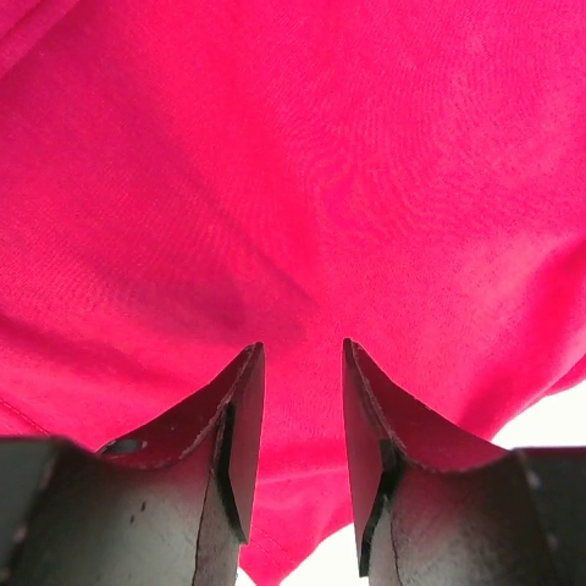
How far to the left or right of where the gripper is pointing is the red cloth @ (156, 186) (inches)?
Left: 1.5 in.
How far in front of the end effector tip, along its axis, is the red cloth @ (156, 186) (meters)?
0.024 m.
